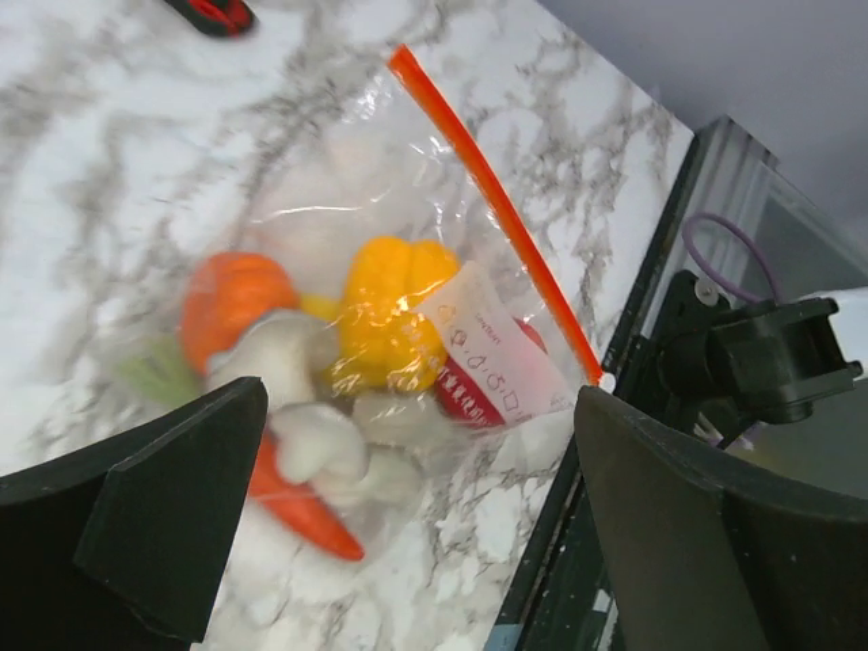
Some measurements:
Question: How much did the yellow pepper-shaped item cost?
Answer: The photo doesn't show its price, so I can't tell.

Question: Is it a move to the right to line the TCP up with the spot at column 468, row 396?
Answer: yes

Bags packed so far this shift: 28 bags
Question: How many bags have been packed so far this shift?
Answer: 28 bags

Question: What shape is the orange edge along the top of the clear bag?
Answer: A long, straight, narrow strip

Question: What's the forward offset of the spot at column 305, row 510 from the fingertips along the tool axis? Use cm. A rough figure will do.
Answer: approx. 4 centimetres

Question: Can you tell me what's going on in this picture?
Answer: A gripper is poised over a clear plastic bag of colourful toy-like vegetables lying on a marble-patterned surface.

